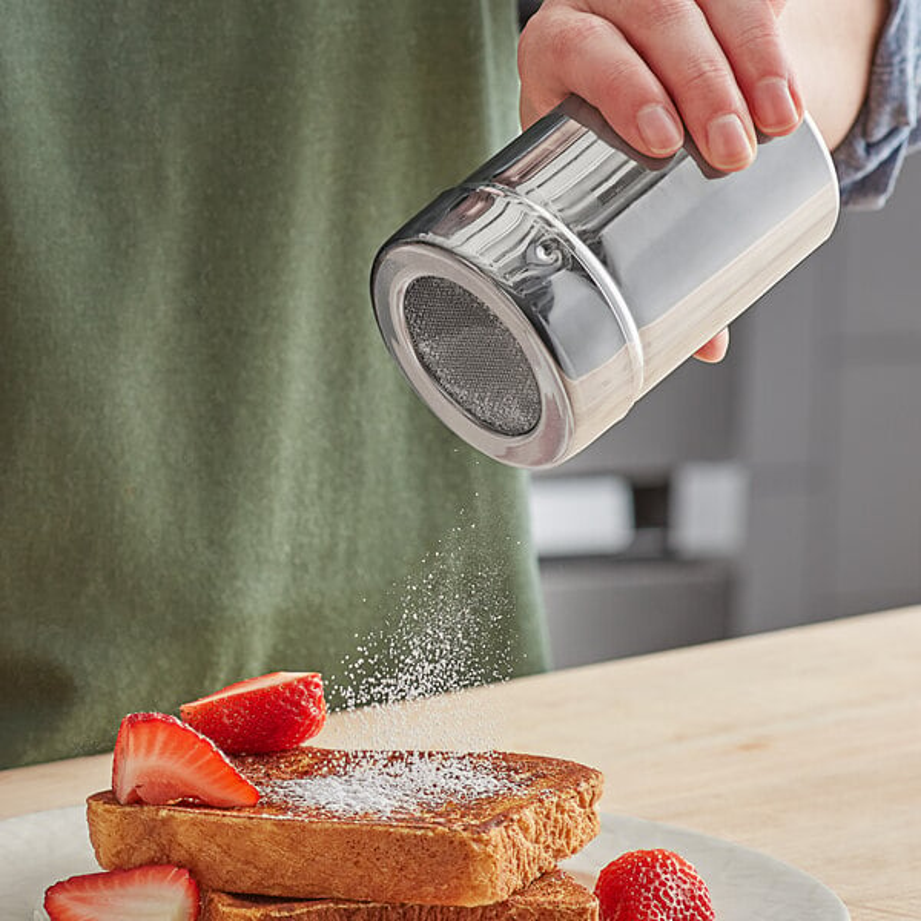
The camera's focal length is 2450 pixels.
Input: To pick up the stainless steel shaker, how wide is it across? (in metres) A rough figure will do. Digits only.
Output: 0.06
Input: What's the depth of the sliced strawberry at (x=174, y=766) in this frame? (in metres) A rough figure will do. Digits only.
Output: 0.56
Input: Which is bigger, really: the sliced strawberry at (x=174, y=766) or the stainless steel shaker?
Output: stainless steel shaker
